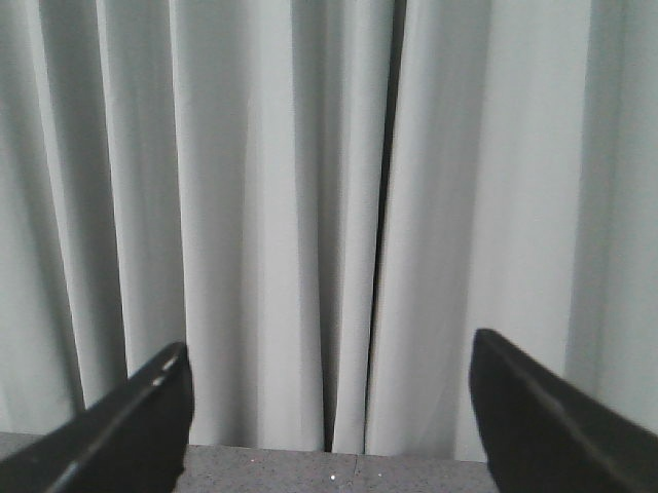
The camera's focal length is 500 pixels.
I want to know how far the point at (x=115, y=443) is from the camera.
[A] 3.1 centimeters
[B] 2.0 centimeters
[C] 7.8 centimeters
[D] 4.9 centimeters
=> C
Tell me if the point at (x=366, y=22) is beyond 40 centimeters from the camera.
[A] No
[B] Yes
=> B
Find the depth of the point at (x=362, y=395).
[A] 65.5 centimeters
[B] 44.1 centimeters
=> A
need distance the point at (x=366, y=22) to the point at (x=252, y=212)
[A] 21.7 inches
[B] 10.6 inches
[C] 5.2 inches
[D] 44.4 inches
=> B
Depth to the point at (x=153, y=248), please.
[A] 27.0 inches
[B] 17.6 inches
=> A
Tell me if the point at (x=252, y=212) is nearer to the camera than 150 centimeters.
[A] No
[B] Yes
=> B
